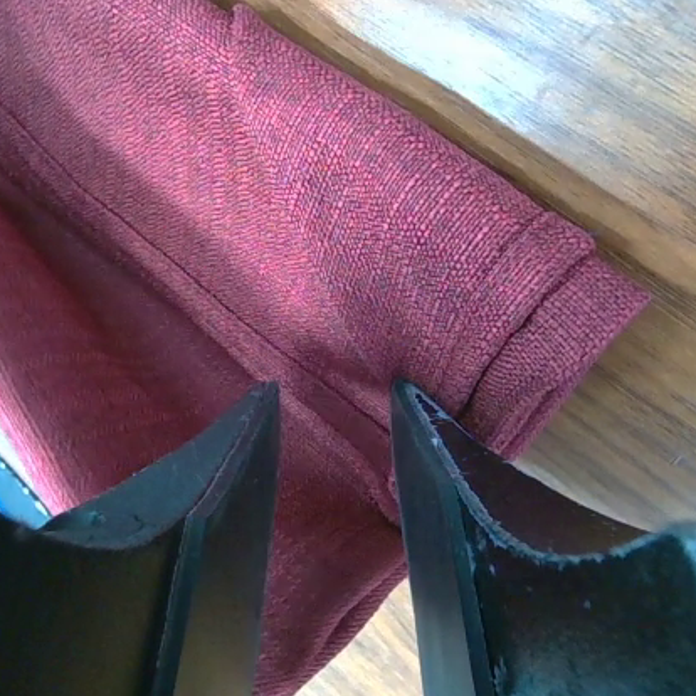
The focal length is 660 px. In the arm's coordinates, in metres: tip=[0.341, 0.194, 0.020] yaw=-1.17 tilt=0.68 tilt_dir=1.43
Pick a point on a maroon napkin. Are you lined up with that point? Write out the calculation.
Maroon napkin: pixel (172, 214)
Where the gripper would land if lowered straight down: (350, 382)
Gap right in the image ≈ -0.053 m
Gap up in the image ≈ 0.030 m
Image right, in the arm's axes = (cos(yaw), sin(yaw)) = (cos(-1.17), sin(-1.17)) = (0.390, -0.921)
Image up, in the arm's axes = (-sin(yaw), cos(yaw)) = (0.921, 0.390)
Move = gap right × image right + gap up × image up = -0.053 × (0.390, -0.921) + 0.030 × (0.921, 0.390) = (0.007, 0.061) m
Target = tip + move = (0.341, 0.194) + (0.007, 0.061) = (0.348, 0.255) m
Distance to move = √(0.007² + 0.061²) = 0.061 m
Lined up (within 0.02 m)? 0.061 ≥ 0.02, so no
